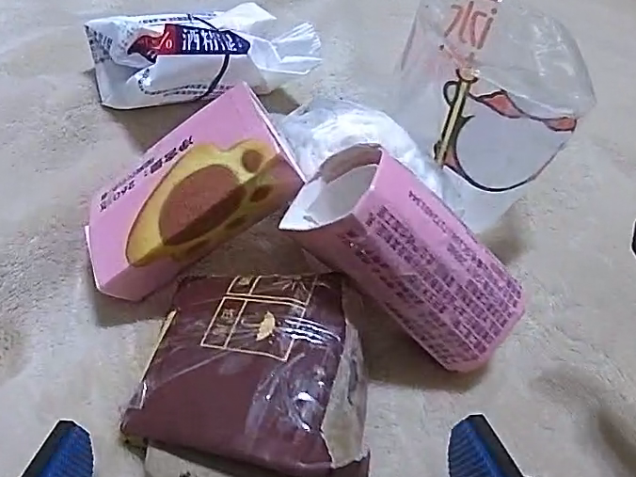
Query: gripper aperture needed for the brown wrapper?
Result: Looks like 2.0 inches.
